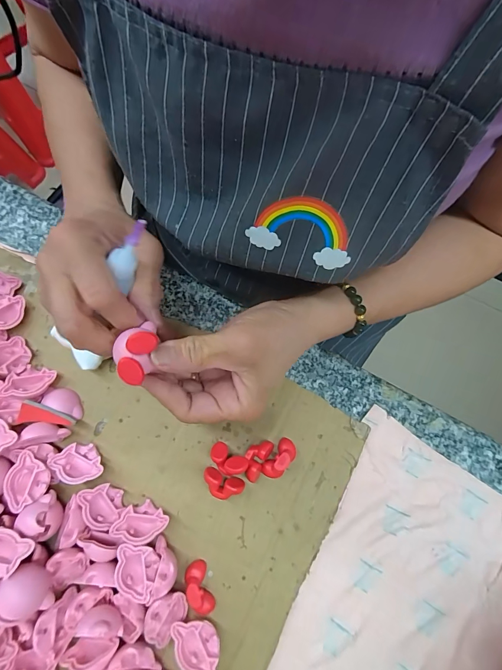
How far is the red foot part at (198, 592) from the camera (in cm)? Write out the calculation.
Endpoints: (191, 562), (205, 616)
Physical size ≈ 3.9 cm
Apparent size = √((205 − 191)² + (616 − 562)²) = 56 px
Focal length ≈ 330 px
Depth = focal length × physical size / apparent size = 330 × 3.9 / 56 = 23.0 cm
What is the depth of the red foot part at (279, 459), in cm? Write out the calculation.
Endpoints: (292, 441), (266, 476)
Physical size ≈ 3.3 cm
Apparent size = √((292 − 266)² + (476 − 441)²) = 44 px
Depth = focal length × physical size / apparent size = 330 × 3.3 / 44 = 24.8 cm
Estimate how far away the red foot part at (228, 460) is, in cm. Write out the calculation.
Endpoints: (210, 449), (245, 472)
Physical size ≈ 3.2 cm
Apparent size = √((245 − 210)² + (472 − 449)²) = 42 px
Depth = focal length × physical size / apparent size = 330 × 3.2 / 42 = 25.1 cm
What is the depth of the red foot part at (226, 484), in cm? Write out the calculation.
Endpoints: (203, 473), (243, 490)
Physical size ≈ 3.2 cm
Apparent size = √((243 − 203)² + (490 − 473)²) = 43 px
Depth = focal length × physical size / apparent size = 330 × 3.2 / 43 = 24.6 cm
